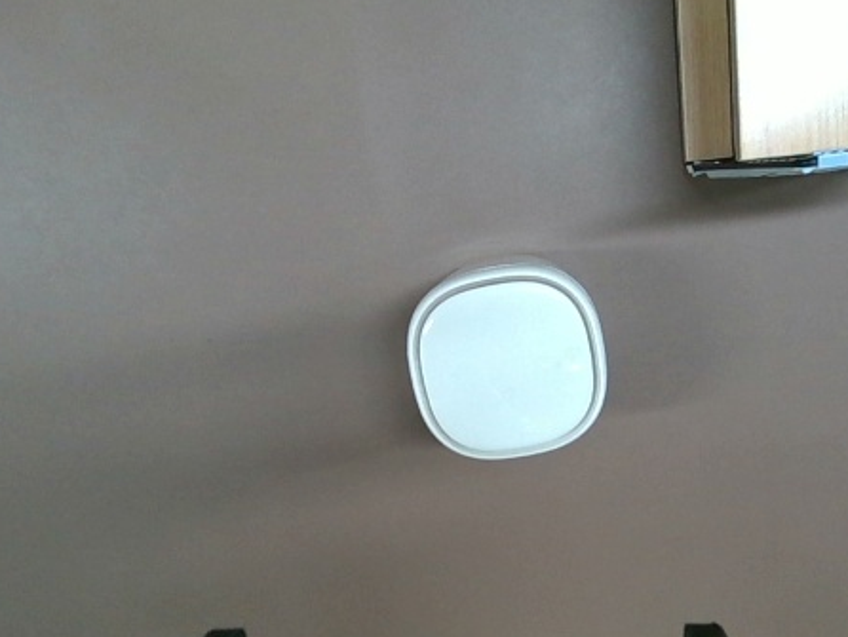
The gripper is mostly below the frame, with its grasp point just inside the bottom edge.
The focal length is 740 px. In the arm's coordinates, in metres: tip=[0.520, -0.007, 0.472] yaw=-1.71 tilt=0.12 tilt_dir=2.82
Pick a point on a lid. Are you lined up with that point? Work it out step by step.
Lid: pixel (504, 347)
Going straight down, the gripper lands at: (518, 317)
Offset right in the picture ≈ -0.010 m
Offset up in the picture ≈ -0.020 m
Picture right, in the arm's axes = (cos(yaw), sin(yaw)) = (cos(-1.71), sin(-1.71)) = (-0.139, -0.990)
Picture up, in the arm's axes = (-sin(yaw), cos(yaw)) = (0.990, -0.139)
Move = offset right × picture right + offset up × picture up = -0.010 × (-0.139, -0.990) + (-0.020) × (0.990, -0.139) = (-0.018, 0.013) m
Goal = tip + move = (0.520, -0.007) + (-0.018, 0.013) = (0.502, 0.006) m
Distance to move = √((-0.018)² + 0.013²) = 0.022 m
Lined up (within 0.02 m)? 0.022 ≥ 0.02, so no
